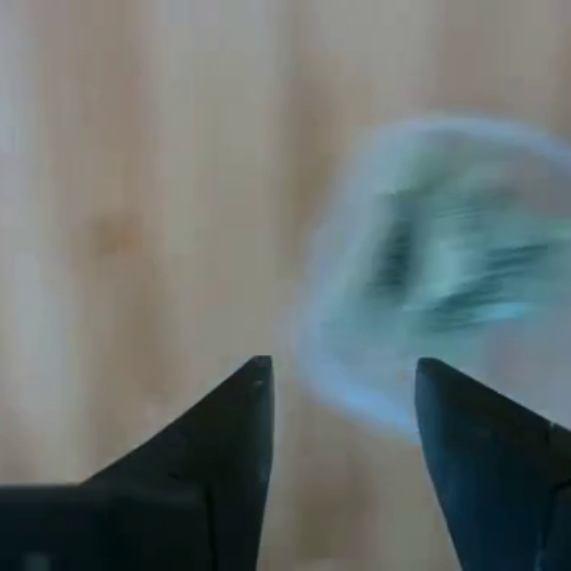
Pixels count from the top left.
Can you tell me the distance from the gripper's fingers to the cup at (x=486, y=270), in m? approximately 0.103 m
